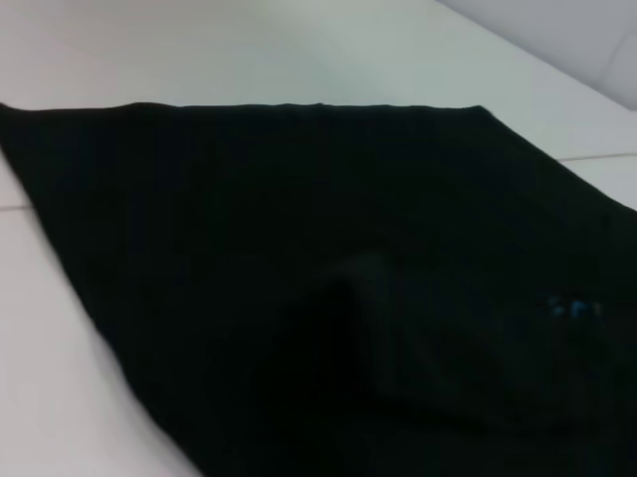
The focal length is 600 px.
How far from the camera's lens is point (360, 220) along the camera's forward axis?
435mm

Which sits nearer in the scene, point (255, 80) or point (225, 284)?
point (225, 284)

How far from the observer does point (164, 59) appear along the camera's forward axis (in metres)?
0.588

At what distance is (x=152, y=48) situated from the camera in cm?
60.1

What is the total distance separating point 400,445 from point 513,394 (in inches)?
3.11

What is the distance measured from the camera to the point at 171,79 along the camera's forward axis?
0.555 metres

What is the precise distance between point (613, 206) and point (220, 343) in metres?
0.451

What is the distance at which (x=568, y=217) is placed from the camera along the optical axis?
1.771 feet

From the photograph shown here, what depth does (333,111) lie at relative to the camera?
1.935 ft

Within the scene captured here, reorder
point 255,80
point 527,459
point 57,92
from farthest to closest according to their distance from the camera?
point 255,80, point 57,92, point 527,459

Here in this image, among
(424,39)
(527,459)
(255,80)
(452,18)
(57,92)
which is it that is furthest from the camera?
(452,18)

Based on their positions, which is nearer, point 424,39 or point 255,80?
point 255,80

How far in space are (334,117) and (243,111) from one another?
0.096 meters

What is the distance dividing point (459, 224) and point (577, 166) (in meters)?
0.269

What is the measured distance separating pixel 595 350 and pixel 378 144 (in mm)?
261

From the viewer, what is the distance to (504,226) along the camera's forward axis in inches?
19.40

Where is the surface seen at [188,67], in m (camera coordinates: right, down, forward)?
(-0.119, -0.170, 0.589)

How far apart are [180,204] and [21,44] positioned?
0.260m

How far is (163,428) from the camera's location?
25.4 cm

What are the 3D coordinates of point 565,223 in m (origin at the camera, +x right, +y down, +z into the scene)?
(0.219, -0.017, 0.527)

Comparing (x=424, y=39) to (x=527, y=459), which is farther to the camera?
(x=424, y=39)

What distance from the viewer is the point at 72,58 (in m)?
0.530

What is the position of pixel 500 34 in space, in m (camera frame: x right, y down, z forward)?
(0.352, -0.391, 1.144)
